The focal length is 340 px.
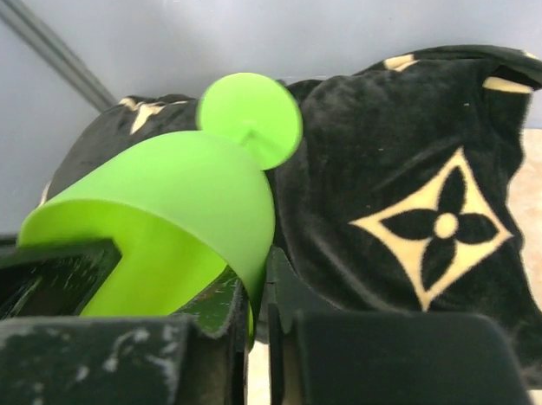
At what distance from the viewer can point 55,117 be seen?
23.57 inches

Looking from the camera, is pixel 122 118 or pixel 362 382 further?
pixel 122 118

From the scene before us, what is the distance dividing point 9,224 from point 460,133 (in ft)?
2.13

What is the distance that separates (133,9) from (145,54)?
0.09 metres

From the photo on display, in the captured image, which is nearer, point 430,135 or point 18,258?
point 18,258

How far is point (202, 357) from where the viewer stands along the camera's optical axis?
3.5 centimetres

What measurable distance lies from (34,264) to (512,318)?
0.35m

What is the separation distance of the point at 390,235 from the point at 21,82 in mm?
601

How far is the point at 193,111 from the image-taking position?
42.8 centimetres

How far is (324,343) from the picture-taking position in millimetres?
32

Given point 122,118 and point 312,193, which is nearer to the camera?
point 312,193

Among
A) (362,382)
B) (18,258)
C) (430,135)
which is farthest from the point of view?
(430,135)

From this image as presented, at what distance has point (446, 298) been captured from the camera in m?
0.30

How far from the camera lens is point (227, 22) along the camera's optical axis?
48.7 cm

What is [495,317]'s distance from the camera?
297mm

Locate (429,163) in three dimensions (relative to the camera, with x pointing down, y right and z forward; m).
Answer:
(-0.037, 0.150, 0.320)

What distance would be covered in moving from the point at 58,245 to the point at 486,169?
14.23 inches

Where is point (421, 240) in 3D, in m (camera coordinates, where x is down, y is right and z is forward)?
(0.034, 0.136, 0.305)

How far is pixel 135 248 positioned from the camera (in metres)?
0.16

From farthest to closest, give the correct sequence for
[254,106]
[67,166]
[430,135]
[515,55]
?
[67,166], [515,55], [430,135], [254,106]

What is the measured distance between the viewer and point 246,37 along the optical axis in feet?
1.66

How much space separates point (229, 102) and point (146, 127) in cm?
22.8

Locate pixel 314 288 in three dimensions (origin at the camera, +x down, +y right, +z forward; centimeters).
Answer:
(8.5, 4.3, 33.3)
